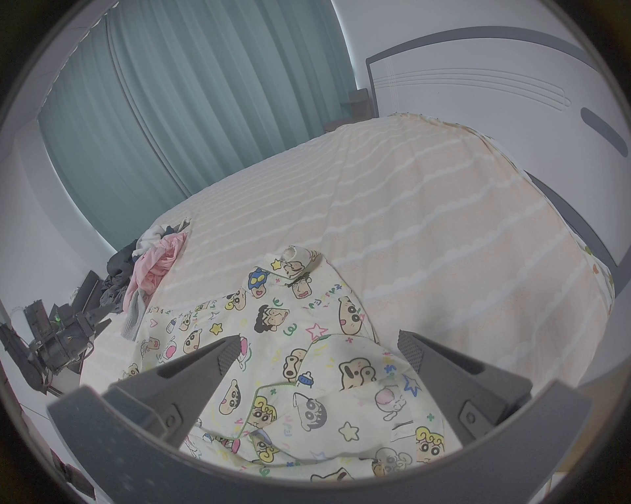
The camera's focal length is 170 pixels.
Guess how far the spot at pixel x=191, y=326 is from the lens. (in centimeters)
27.3 centimeters
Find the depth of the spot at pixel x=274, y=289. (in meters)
0.288 meters
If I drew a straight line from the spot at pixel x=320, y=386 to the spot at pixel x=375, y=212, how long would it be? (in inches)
12.0 inches
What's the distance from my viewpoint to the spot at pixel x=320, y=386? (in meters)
0.156 meters
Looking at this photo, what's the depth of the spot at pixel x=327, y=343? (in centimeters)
19.4 centimeters
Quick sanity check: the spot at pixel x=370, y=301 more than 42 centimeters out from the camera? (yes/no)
No
